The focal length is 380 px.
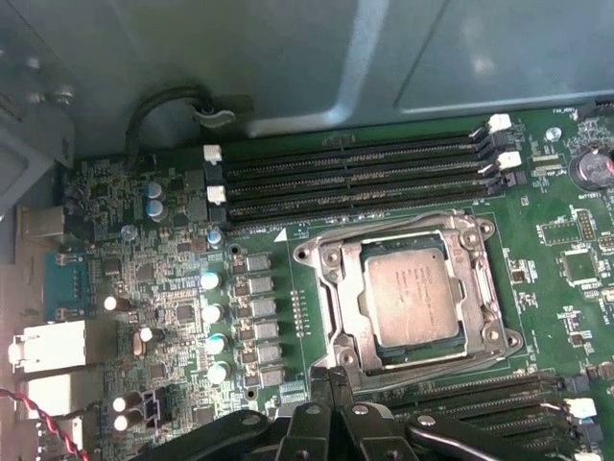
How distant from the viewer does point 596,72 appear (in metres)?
0.187

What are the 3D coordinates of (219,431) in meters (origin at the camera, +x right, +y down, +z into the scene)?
(-0.022, 0.050, 0.095)

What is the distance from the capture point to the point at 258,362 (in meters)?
0.172

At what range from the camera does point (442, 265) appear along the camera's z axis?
0.180 meters

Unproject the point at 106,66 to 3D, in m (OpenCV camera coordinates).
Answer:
(-0.072, -0.060, 0.134)

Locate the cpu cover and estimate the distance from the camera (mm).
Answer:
[472,289], 179 mm

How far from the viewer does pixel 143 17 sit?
0.390 ft

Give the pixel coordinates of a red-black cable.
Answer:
[48, 423]

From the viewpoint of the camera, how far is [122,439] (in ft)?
0.535

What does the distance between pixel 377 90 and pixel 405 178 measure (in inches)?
1.79

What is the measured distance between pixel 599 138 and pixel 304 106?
165 millimetres

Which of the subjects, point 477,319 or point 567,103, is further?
point 567,103

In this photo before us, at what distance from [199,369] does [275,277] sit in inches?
2.13

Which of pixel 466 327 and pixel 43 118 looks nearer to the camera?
pixel 43 118

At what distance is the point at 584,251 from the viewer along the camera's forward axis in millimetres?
193

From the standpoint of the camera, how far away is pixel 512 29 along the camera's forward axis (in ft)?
0.476

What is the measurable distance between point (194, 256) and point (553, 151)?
0.198 meters

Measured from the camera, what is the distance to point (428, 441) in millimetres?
96
